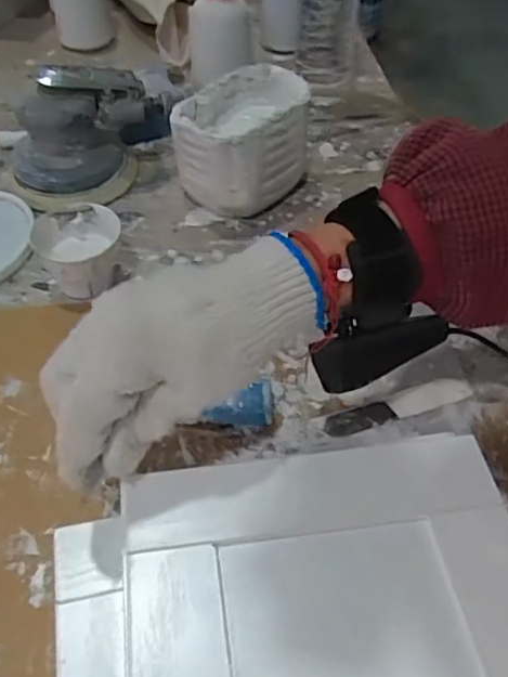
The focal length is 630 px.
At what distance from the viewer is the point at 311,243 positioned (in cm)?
29.2

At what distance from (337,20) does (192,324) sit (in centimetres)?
45.0

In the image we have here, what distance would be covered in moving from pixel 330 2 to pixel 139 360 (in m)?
0.463

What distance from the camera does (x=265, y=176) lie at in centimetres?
49.9

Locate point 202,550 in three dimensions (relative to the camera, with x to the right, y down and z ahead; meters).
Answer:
(-0.024, 0.096, 0.289)

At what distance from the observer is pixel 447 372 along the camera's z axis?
0.414m

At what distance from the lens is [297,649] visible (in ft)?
0.882

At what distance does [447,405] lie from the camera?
40.0 centimetres

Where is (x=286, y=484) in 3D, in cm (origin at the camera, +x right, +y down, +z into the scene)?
(1.6, 7.1, 30.9)

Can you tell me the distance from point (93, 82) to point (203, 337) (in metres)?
0.333

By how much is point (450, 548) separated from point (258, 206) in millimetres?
315

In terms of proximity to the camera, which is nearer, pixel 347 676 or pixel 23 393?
pixel 347 676

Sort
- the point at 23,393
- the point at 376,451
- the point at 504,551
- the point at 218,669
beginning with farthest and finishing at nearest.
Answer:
1. the point at 23,393
2. the point at 376,451
3. the point at 504,551
4. the point at 218,669

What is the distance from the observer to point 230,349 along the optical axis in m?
0.269

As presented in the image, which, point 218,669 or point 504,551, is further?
point 504,551

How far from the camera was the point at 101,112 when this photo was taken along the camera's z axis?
51.4cm

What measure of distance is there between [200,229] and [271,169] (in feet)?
0.249

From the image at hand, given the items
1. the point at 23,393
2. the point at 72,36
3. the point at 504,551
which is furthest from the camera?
the point at 72,36

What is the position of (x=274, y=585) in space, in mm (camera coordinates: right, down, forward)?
(9, 109, 283)

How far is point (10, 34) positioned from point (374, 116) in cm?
46.2

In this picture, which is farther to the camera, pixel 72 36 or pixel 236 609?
pixel 72 36

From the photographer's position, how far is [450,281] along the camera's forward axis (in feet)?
0.959

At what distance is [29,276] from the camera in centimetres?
47.7
